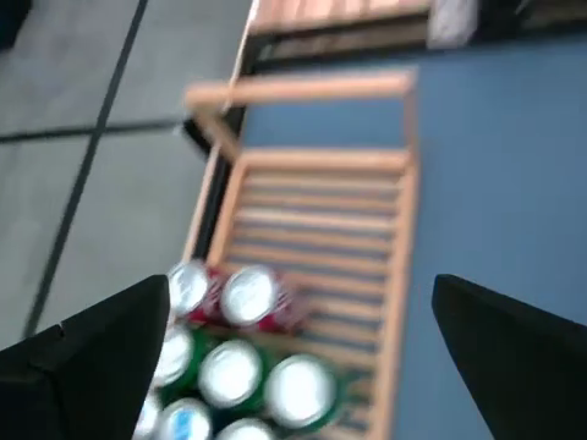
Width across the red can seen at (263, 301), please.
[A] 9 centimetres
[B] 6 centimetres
B
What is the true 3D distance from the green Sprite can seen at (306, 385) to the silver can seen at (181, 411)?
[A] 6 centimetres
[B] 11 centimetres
B
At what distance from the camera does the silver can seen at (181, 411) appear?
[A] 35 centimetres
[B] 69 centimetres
A
